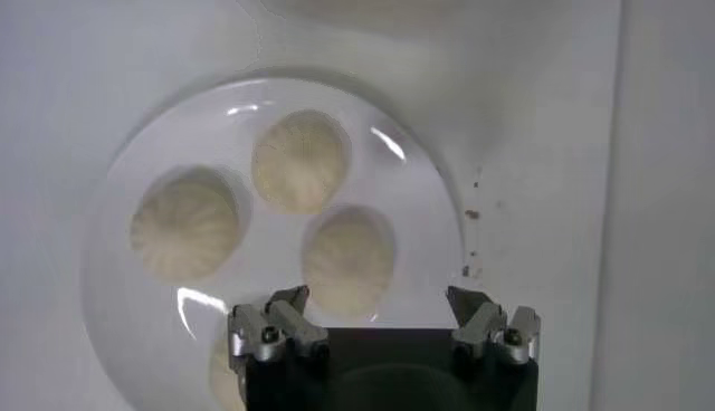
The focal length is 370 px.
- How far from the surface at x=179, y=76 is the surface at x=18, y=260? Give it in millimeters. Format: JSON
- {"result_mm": 188}
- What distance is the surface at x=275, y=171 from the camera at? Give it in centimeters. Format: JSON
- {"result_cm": 30.3}
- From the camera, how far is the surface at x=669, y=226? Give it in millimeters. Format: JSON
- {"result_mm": 345}
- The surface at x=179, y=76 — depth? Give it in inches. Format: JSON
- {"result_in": 11.7}
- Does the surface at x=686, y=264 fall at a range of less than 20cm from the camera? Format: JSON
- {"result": false}
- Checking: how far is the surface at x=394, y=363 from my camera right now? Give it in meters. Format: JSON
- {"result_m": 0.143}
